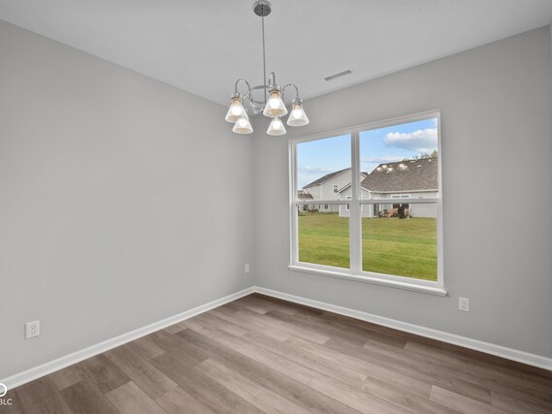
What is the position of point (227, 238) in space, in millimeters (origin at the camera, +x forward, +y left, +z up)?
(3640, 653, -431)

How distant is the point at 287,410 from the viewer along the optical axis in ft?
5.68

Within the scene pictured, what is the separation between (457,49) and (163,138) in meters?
2.93

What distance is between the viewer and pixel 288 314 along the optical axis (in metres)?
3.21

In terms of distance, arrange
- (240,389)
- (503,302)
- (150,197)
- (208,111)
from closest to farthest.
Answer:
(240,389)
(503,302)
(150,197)
(208,111)

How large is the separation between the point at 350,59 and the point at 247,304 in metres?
3.01

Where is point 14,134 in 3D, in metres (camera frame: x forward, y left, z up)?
(1.97, 1.93, 0.54)

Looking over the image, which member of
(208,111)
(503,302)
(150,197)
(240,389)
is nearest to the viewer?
(240,389)

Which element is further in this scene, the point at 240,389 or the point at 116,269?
the point at 116,269

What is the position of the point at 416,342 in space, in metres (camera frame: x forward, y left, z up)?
(2.55, -1.31, -1.26)

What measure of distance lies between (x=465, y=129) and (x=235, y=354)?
2858mm

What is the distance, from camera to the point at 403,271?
290cm

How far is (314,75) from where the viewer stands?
2825 mm

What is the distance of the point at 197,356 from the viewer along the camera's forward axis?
7.72 feet

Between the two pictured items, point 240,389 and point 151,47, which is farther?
point 151,47

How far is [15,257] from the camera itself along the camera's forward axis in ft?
6.47

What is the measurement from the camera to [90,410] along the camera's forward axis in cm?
173

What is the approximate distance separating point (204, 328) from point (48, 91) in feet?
8.40

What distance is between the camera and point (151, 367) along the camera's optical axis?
2.19 meters

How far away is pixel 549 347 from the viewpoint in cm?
214

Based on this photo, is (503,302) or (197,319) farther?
(197,319)

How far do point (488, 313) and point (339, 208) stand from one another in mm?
1696

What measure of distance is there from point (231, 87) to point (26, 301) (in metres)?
2.68
